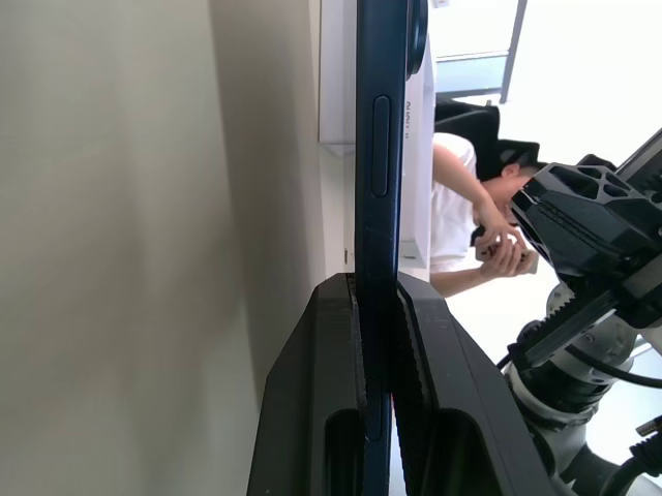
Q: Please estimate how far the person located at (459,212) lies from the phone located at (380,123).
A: 46.1 inches
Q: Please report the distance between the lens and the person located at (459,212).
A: 46.6 inches
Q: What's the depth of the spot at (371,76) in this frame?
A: 3.0 inches
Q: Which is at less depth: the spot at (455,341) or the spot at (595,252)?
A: The spot at (455,341)
